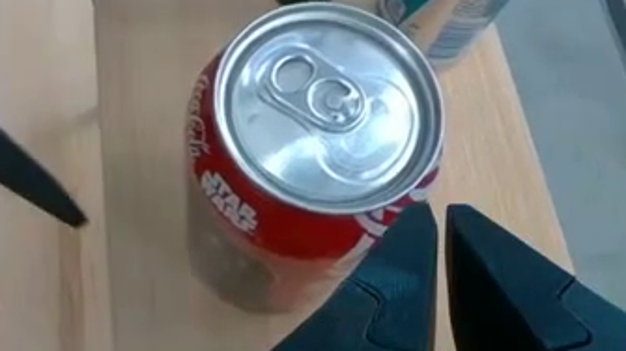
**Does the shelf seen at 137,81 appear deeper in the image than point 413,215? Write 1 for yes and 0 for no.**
1

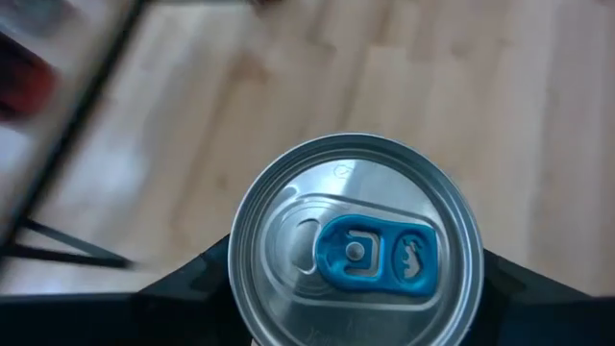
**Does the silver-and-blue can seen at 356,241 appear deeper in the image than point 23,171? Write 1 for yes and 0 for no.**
0

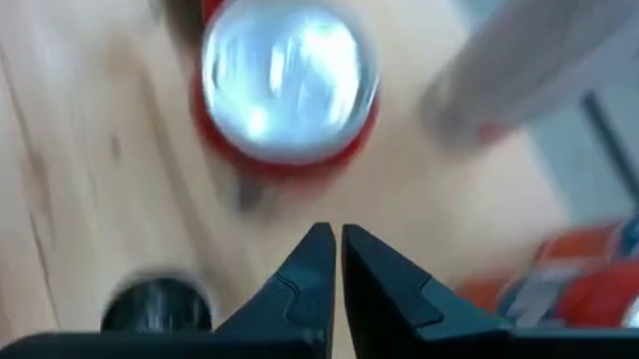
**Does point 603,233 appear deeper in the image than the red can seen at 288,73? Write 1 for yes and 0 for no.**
1

